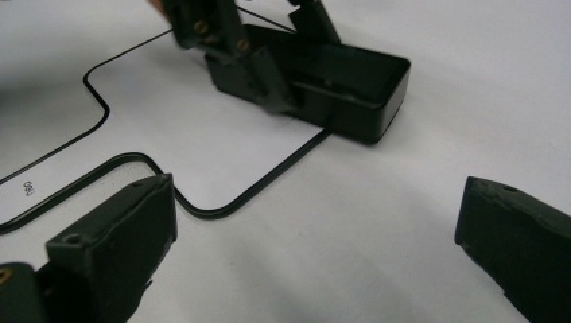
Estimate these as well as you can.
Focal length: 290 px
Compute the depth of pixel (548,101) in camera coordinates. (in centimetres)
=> 17.7 cm
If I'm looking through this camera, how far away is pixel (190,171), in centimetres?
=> 17.1 cm
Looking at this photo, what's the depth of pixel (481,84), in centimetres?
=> 19.3 cm
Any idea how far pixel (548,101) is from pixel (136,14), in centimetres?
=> 38.3 cm
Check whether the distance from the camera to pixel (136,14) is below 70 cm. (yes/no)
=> yes
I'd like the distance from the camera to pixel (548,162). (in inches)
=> 6.0 in
